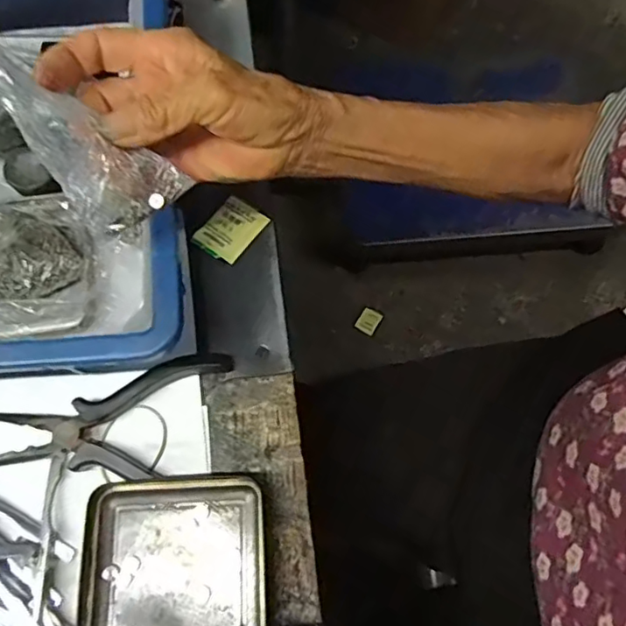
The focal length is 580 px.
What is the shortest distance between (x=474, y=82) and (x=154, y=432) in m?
1.203

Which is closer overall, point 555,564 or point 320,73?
point 555,564

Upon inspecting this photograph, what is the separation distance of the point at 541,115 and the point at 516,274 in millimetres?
821

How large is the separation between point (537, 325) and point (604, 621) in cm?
88.7

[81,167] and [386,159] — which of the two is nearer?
[81,167]

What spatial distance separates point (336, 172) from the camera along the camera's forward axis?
1.073 feet

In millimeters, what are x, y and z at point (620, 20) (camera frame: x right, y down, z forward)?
(750, -714, 1421)

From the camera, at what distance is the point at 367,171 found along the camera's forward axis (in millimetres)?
332

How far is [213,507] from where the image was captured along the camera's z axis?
0.326m

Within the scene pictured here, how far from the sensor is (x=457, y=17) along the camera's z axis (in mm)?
1383

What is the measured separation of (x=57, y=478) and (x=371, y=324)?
2.674 feet

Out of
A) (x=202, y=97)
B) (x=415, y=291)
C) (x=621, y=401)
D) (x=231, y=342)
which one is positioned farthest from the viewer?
(x=415, y=291)

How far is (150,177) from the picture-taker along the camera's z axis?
281 mm

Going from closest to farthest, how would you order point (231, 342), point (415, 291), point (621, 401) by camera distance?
1. point (621, 401)
2. point (231, 342)
3. point (415, 291)

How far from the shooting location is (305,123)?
291 millimetres

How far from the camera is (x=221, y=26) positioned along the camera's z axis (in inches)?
18.42

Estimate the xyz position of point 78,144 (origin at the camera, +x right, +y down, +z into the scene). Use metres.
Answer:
(-0.108, -0.077, 0.263)

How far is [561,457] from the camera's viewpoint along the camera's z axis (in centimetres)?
33.2

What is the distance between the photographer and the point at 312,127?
0.296 meters

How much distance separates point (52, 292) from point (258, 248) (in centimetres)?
13.5

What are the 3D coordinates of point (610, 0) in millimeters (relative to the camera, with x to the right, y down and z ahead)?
(728, -765, 1422)

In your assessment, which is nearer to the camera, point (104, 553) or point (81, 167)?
point (81, 167)

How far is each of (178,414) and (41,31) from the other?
299 millimetres
